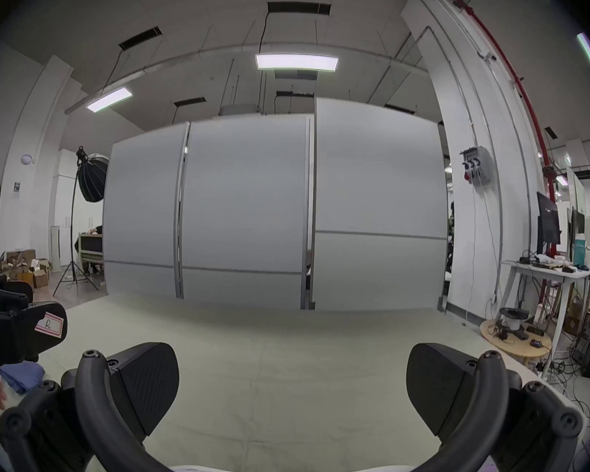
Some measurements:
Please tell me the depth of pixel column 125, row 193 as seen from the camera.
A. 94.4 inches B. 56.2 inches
B.
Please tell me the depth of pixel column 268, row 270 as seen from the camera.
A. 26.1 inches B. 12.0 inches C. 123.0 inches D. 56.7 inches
D.
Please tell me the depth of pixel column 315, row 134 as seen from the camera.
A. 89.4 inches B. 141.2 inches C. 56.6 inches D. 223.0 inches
C.
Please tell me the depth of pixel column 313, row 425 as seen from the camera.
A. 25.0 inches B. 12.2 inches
B.
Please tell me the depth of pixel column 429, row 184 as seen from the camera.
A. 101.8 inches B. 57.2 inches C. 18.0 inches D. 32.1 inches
B.
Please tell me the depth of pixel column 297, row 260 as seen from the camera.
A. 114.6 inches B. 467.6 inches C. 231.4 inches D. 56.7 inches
D.
